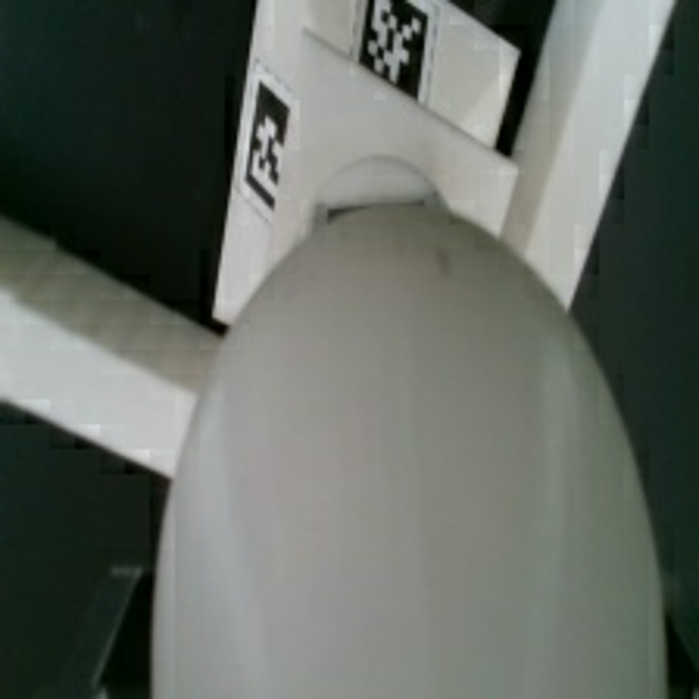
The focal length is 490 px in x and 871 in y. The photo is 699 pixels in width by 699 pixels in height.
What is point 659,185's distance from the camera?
0.19 meters

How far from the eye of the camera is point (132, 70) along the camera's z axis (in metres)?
0.17

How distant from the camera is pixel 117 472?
206 millimetres

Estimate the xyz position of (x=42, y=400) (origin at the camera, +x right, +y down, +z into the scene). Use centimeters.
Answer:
(-10.2, 1.0, 16.1)

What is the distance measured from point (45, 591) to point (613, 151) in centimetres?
24.4

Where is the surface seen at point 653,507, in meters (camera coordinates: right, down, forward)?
(0.141, 0.043, 0.232)

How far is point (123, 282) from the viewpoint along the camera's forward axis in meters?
0.19

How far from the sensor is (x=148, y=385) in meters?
0.16

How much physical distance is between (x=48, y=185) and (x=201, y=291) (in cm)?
5.6

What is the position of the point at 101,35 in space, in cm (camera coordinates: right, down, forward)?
(-8.5, -5.8, 16.6)

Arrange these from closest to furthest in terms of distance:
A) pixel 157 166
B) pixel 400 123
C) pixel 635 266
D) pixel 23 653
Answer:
1. pixel 400 123
2. pixel 157 166
3. pixel 635 266
4. pixel 23 653

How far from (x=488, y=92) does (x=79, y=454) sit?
0.577ft

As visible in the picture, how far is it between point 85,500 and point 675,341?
0.829 ft

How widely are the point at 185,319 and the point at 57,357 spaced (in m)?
0.04

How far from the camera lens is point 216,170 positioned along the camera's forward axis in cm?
17.9

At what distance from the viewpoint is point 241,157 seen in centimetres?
16.9

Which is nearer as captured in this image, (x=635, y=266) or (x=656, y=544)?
(x=635, y=266)

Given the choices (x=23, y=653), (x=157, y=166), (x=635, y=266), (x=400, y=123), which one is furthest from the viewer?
(x=23, y=653)

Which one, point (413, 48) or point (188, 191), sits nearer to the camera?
point (413, 48)

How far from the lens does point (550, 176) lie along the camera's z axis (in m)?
0.16

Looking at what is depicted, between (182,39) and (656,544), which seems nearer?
(182,39)

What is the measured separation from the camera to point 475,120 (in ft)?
0.52

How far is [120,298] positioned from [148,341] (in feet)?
0.06
